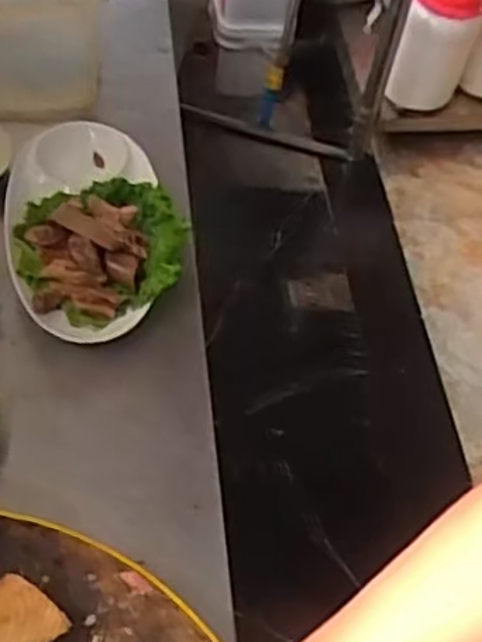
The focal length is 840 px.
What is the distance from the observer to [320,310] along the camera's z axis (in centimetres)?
201.9

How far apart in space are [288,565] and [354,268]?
0.867 m

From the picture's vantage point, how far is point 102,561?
0.602 m

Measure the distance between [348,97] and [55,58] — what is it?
1.438 m

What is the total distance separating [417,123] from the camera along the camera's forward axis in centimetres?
230.2

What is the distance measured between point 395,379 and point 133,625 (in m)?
1.424

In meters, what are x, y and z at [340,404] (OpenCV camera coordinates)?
(0.216, 0.187, 1.876)

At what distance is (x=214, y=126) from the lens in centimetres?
228.4

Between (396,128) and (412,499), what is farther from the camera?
(396,128)

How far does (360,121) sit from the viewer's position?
2.259 meters

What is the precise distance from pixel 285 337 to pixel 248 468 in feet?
1.216

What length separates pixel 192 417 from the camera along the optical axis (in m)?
0.801

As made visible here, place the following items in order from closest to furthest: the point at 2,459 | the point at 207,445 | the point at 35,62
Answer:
the point at 2,459
the point at 207,445
the point at 35,62

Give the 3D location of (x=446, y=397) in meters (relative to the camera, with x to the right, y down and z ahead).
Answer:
(0.445, 0.174, 1.900)

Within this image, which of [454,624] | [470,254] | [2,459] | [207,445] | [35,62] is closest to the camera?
[454,624]

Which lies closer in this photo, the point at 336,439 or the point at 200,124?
the point at 336,439

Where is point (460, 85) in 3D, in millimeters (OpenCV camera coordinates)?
(529, -565, 2268)

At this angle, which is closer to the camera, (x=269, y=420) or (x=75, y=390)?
(x=75, y=390)

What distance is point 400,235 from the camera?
87.45 inches

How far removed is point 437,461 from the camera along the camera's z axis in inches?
70.30

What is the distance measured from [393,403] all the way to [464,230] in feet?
1.922

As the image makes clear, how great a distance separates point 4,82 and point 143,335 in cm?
36.3

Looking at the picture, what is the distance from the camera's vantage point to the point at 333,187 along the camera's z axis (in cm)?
229.9
